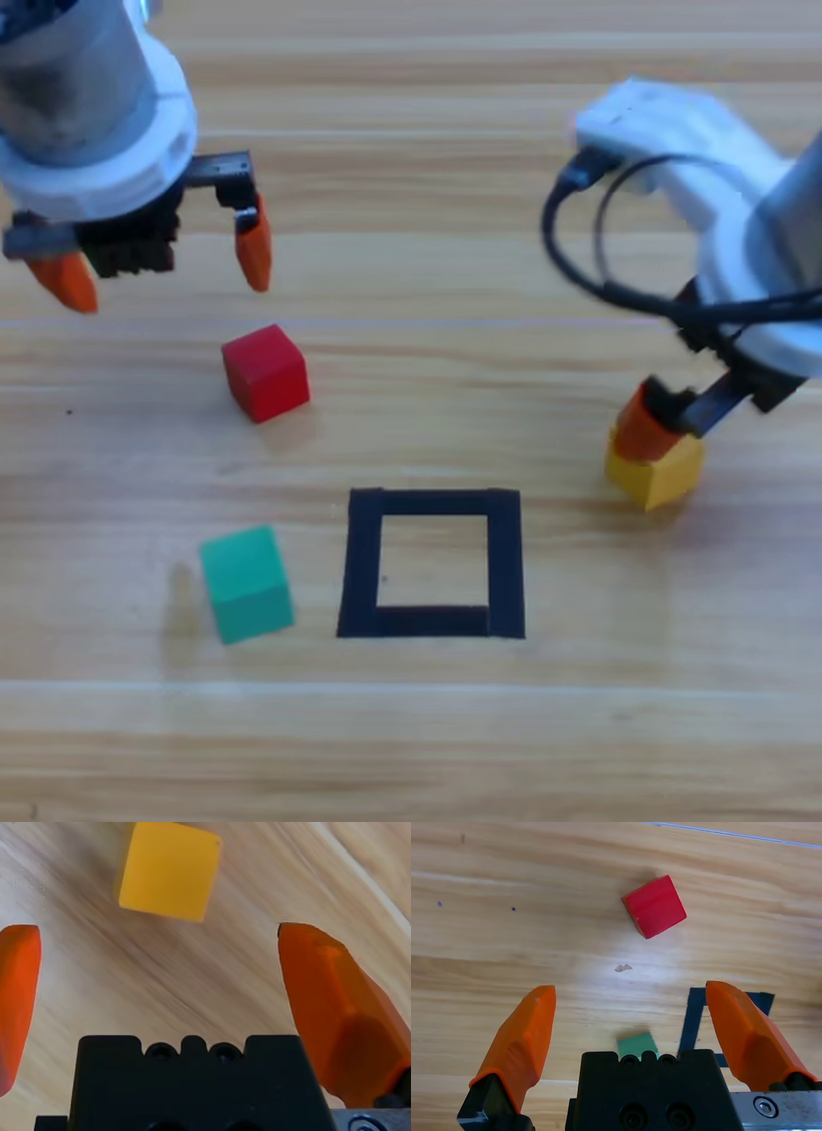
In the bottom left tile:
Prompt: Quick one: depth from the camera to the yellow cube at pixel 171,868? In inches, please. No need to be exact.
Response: Estimated at 7 inches.

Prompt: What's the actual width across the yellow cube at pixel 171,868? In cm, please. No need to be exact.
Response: It's about 4 centimetres across.

